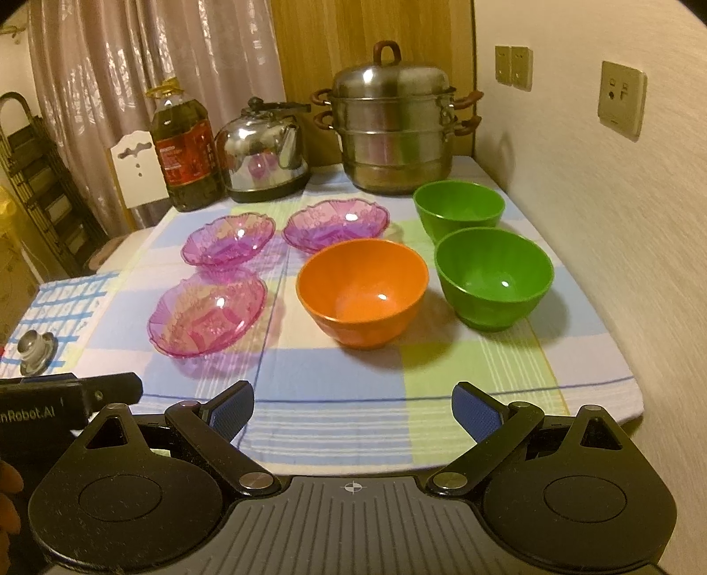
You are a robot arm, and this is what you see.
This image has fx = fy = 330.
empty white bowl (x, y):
no empty white bowl in this image
